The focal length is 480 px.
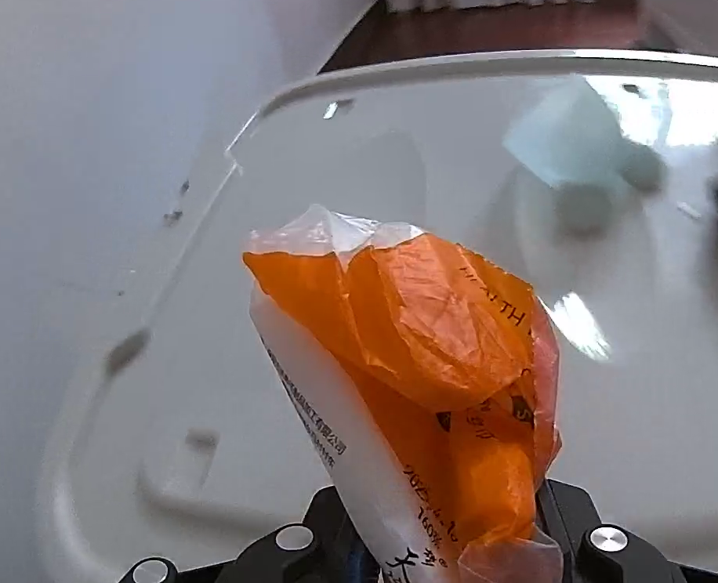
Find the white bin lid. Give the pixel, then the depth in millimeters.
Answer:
(687, 453), 130 millimeters

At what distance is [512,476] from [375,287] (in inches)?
1.52

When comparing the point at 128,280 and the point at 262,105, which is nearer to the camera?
the point at 128,280

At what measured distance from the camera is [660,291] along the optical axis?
0.179m

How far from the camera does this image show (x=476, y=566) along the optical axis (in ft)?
0.212

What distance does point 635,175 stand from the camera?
23.4cm

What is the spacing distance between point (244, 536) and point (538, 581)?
0.127 meters

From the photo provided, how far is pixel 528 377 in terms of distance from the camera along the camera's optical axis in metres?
0.080

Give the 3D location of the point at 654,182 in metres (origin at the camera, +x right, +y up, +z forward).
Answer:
(0.160, 0.065, 0.227)

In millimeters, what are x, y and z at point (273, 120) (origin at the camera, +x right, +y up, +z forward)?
(-78, 147, 396)

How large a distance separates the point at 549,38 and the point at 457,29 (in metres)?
0.360

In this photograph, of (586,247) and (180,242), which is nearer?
(586,247)

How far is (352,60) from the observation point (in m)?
1.439

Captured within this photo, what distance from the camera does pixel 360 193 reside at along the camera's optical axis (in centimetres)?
28.3

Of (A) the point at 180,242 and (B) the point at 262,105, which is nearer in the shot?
(A) the point at 180,242

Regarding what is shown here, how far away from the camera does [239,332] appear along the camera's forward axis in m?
0.229

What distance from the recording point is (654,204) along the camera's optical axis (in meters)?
0.216
